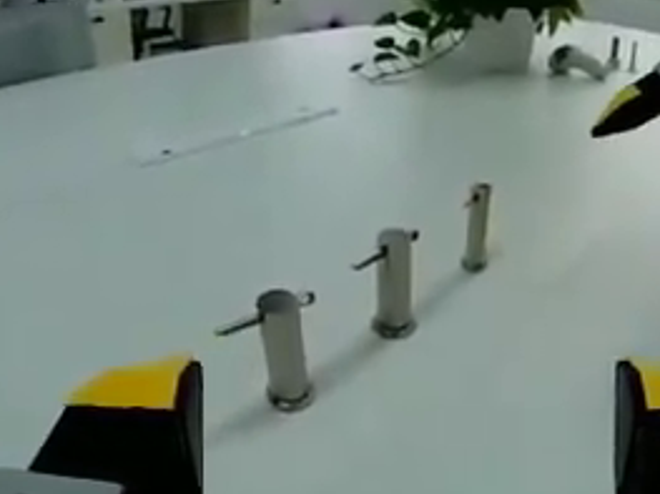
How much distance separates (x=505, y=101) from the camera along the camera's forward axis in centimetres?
75.0

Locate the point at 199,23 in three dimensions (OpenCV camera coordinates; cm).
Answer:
(-101.3, -160.8, 362.1)

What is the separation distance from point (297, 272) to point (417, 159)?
0.801 feet

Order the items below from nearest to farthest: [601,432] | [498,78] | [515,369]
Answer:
[601,432]
[515,369]
[498,78]

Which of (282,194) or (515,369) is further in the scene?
(282,194)

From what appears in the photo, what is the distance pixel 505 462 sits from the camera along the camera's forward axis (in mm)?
228

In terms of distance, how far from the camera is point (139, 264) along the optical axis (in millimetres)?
385

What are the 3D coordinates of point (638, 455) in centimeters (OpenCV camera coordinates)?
(4.9, 3.8, 7.3)

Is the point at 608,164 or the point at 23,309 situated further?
the point at 608,164

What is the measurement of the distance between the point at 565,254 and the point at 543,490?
218 mm

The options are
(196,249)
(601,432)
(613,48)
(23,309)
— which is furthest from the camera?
(613,48)

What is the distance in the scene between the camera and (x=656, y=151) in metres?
0.554

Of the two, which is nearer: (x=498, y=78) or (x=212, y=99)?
(x=212, y=99)

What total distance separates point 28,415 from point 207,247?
0.200m

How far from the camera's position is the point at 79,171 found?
1.773ft

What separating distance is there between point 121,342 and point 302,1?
4.037 m

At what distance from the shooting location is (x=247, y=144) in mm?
606

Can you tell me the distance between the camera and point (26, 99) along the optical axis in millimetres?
826

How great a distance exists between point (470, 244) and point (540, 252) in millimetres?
65

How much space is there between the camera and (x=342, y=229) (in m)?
0.430

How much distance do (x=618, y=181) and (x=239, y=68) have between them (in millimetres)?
741

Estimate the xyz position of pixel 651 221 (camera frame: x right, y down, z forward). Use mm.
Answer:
(282, -11, 409)

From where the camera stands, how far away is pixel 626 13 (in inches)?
79.81
